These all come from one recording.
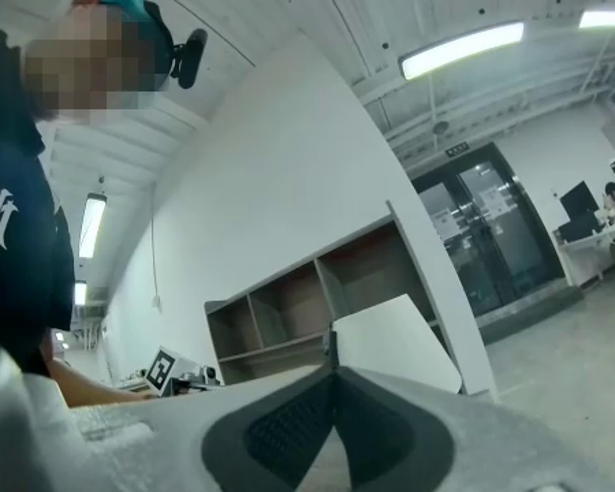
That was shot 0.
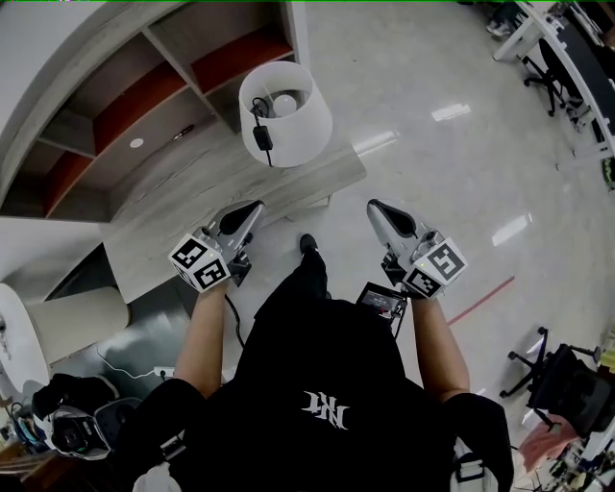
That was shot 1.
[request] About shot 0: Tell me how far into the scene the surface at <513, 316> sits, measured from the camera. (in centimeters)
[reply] The camera is 185.0 cm from the surface at <513, 316>.
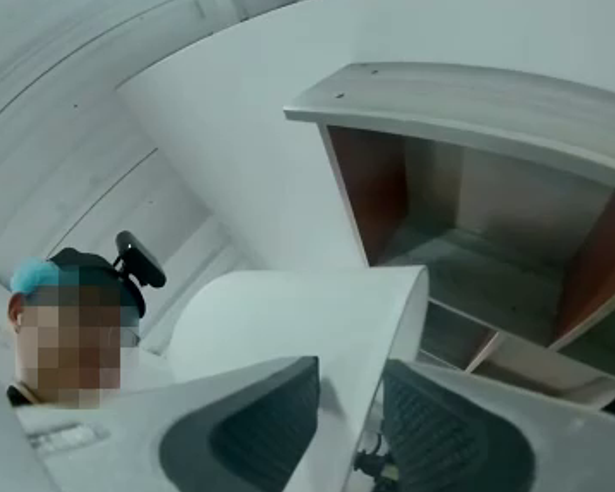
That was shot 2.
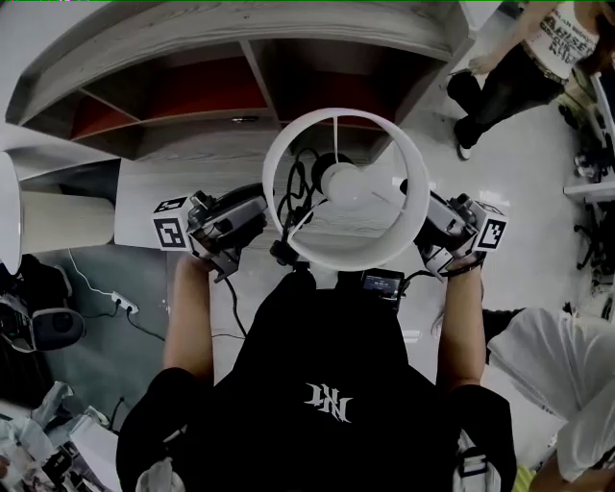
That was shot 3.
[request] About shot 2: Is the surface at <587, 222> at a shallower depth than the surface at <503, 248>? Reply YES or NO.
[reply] YES
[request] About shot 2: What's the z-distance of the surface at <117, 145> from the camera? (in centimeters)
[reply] The camera is 129.1 cm from the surface at <117, 145>.
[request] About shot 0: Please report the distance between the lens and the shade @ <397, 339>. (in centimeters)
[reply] I'd estimate 26.3 cm.
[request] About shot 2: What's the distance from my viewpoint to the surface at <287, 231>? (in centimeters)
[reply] It's about 89.5 cm away.
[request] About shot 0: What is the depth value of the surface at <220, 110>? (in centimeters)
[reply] 140.5 cm.
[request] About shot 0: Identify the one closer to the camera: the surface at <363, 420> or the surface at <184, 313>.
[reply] That would be the surface at <363, 420>.
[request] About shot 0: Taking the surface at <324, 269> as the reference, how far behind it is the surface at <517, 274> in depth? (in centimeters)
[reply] Just about 134.7 cm.
